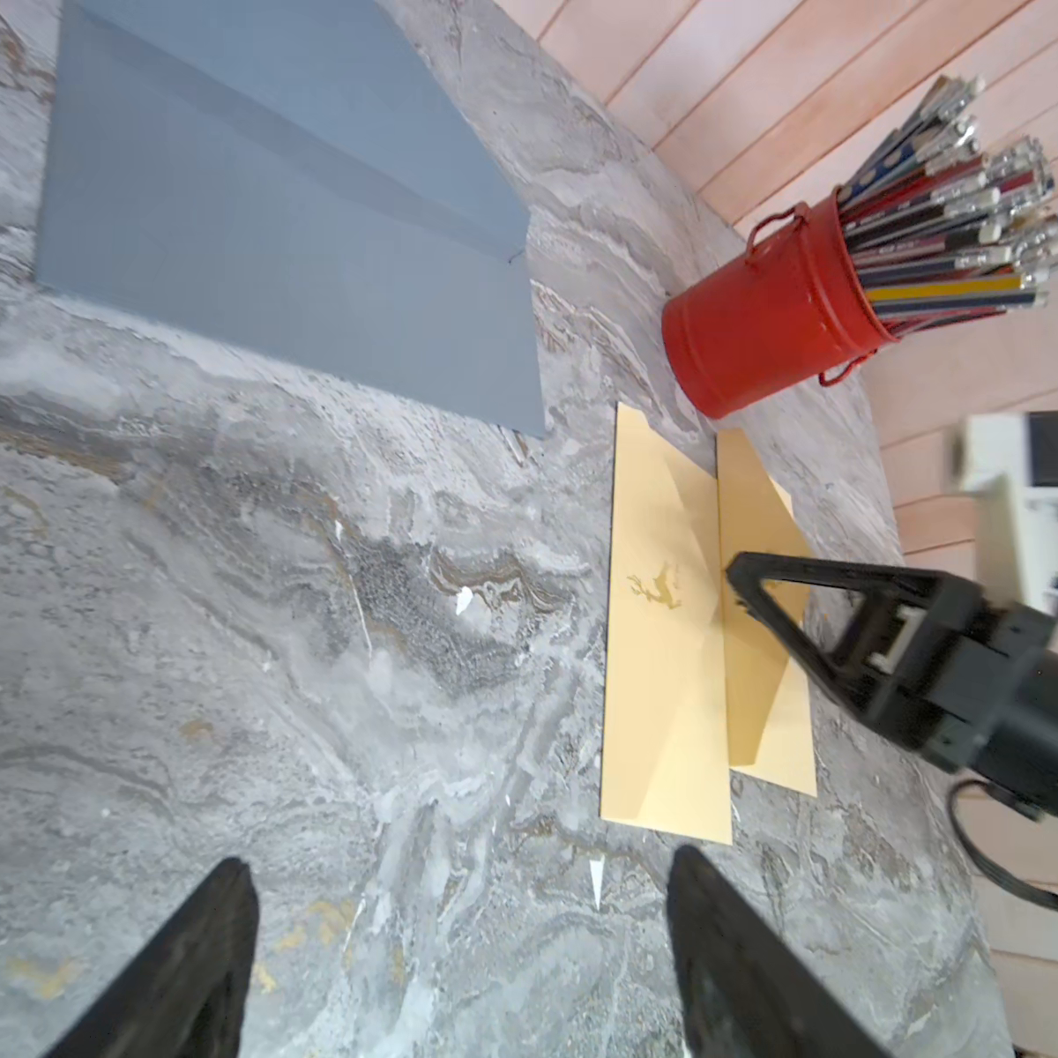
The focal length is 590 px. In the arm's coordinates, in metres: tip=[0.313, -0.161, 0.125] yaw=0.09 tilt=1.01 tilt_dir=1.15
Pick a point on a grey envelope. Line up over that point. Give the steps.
Grey envelope: pixel (281, 204)
Where the gripper would land: (237, 831)
Error right in the image: about -0.014 m (measured parallel to the ground, though from here the point appears right of the landing spot)
Error up in the image: about 0.215 m
Image right, in the arm's axes = (cos(yaw), sin(yaw)) = (cos(0.09), sin(0.09)) = (0.996, 0.090)
Image up, in the arm's axes = (-sin(yaw), cos(yaw)) = (-0.090, 0.996)
Move = error right * image right + error up * image up = -0.014 * (0.996, 0.090) + 0.215 * (-0.090, 0.996) = (-0.033, 0.213) m
Target = tip + move = (0.313, -0.161) + (-0.033, 0.213) = (0.280, 0.052) m
Distance to move = sqrt((-0.033)^2 + 0.213^2) = 0.216 m
Lined up before the move (within 0.02 m)? 0.216 >= 0.02, so no
